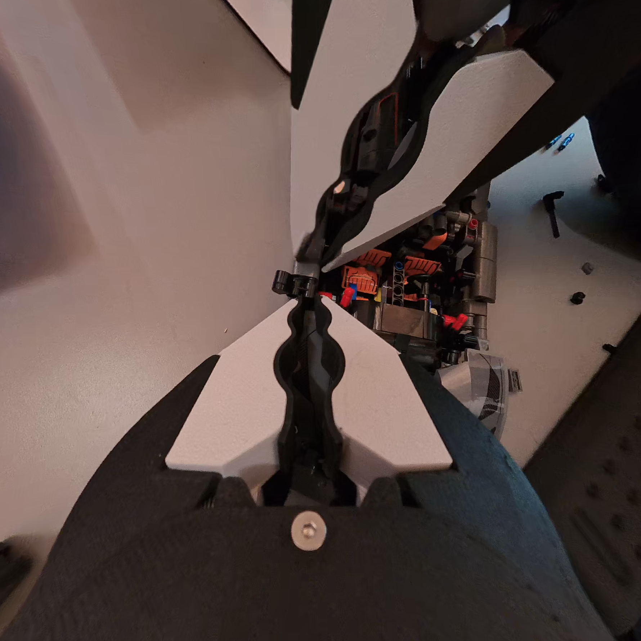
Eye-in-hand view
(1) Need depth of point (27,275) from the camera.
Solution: The camera is 6 in from point (27,275).
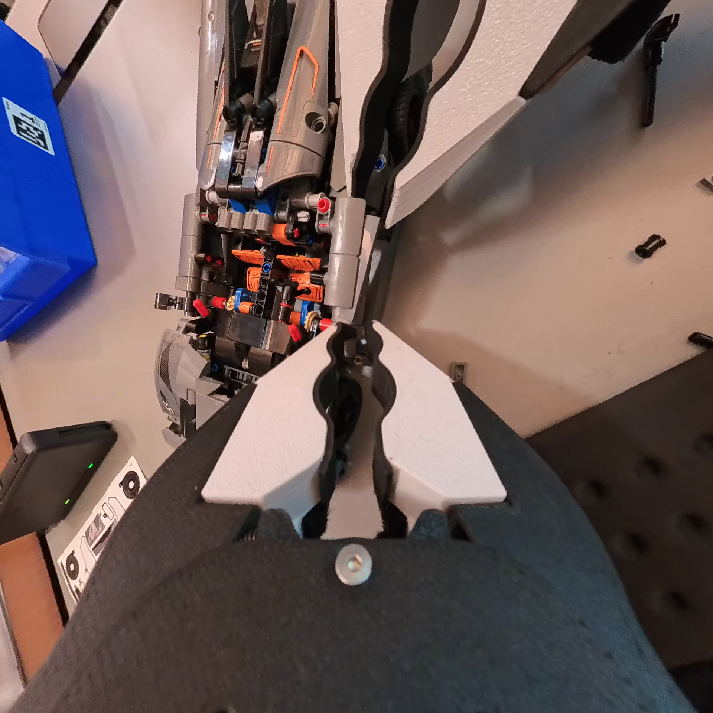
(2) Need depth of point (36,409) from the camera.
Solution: The camera is 13 in from point (36,409).
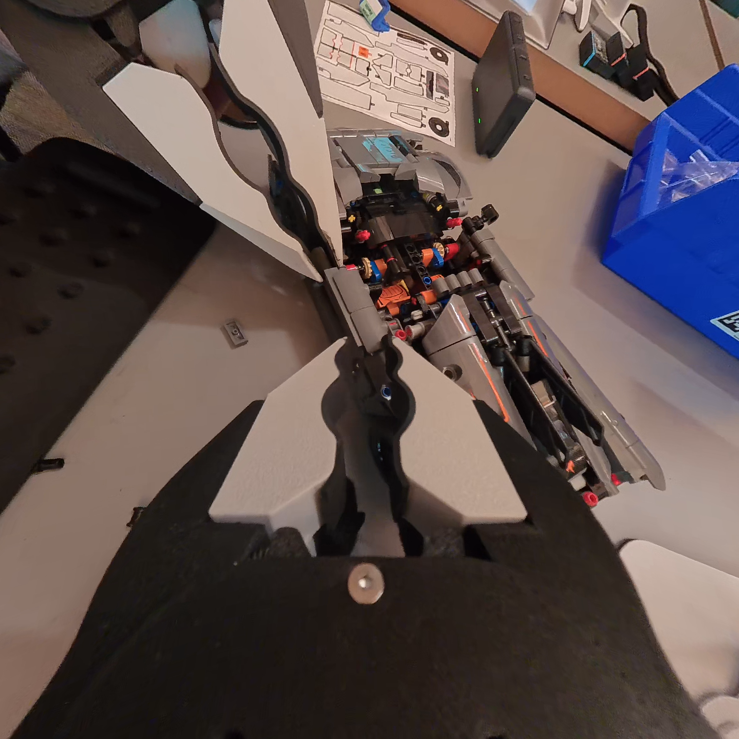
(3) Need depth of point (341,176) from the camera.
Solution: The camera is 7 in from point (341,176).
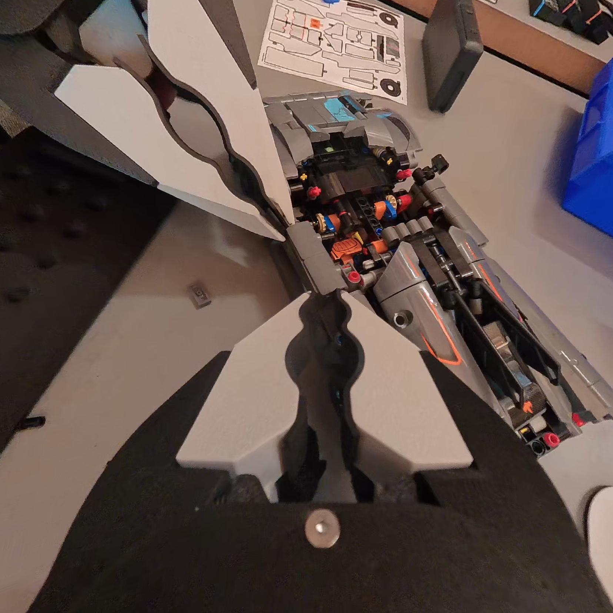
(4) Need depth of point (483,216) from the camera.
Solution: The camera is 10 in from point (483,216).
